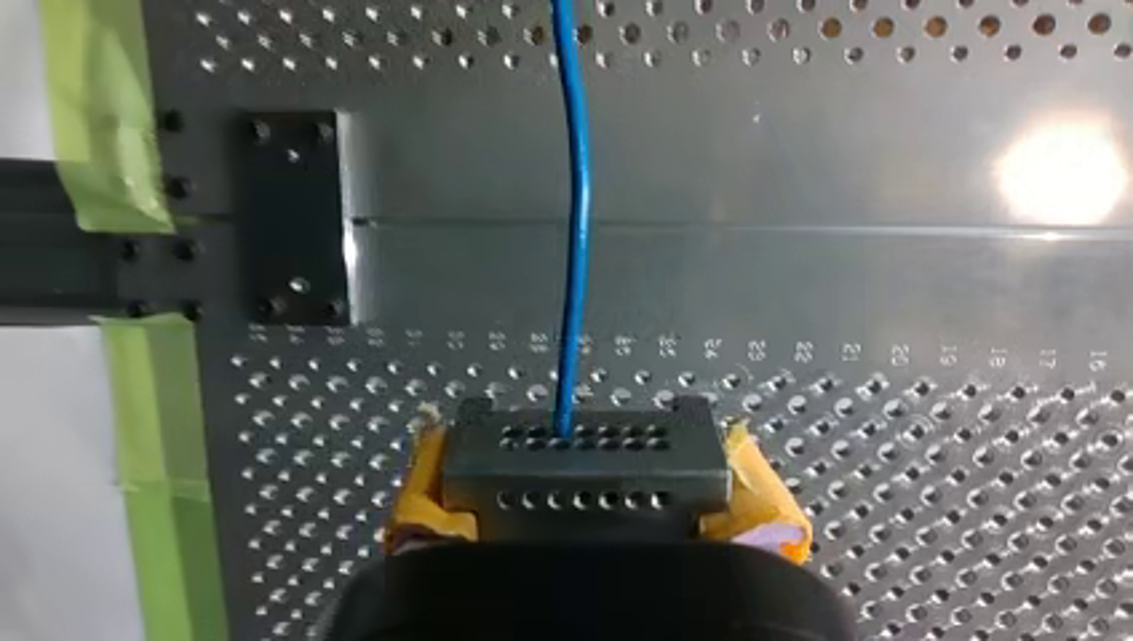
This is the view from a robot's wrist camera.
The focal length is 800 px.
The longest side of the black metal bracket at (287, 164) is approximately 0.095 m.
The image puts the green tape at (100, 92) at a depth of 0.374 m.
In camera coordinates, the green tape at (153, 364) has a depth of 0.408 m.
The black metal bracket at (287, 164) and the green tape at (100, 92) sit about 0.095 m from each other.
